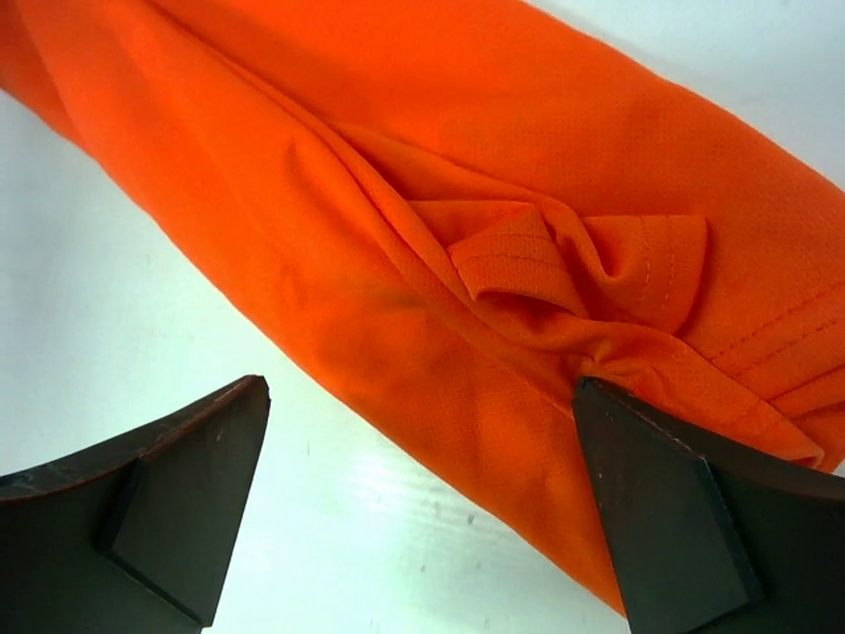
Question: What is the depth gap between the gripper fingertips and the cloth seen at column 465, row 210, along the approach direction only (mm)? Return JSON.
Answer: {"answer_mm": 40}

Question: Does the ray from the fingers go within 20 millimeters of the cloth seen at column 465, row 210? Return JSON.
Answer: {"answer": false}

